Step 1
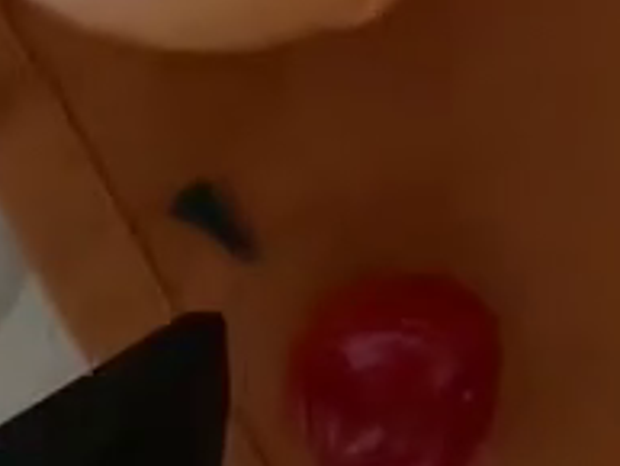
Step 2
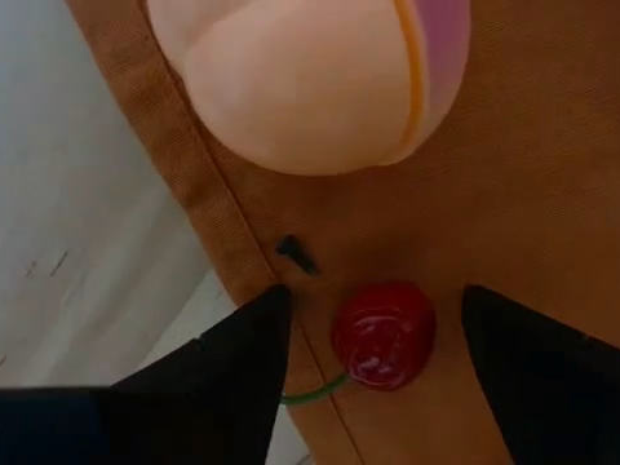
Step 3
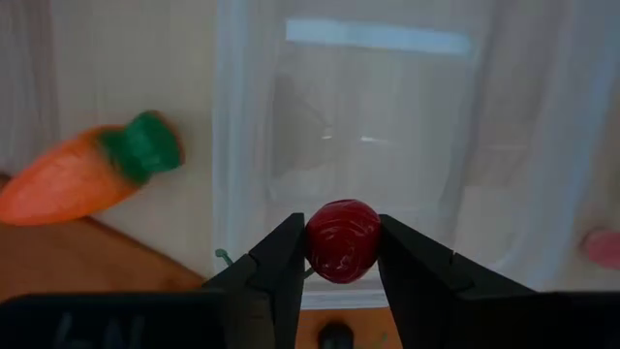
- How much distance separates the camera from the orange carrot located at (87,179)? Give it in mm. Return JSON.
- {"answer_mm": 140}
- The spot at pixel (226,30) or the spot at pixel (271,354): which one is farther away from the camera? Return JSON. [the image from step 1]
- {"answer": "spot at pixel (271,354)"}
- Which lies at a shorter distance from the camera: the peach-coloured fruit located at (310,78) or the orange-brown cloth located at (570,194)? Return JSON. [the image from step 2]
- {"answer": "peach-coloured fruit"}
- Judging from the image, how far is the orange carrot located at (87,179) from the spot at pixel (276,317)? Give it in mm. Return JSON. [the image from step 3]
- {"answer_mm": 124}
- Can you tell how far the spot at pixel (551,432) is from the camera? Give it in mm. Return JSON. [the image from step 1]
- {"answer_mm": 129}
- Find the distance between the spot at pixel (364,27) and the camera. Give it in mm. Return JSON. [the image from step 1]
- {"answer_mm": 119}
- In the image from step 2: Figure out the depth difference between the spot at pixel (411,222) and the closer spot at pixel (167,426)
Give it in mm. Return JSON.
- {"answer_mm": 54}
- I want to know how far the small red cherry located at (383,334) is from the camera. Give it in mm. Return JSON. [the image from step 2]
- {"answer_mm": 95}
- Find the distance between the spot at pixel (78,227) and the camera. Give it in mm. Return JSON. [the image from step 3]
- {"answer_mm": 174}
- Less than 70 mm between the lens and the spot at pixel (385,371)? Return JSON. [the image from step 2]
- {"answer": false}
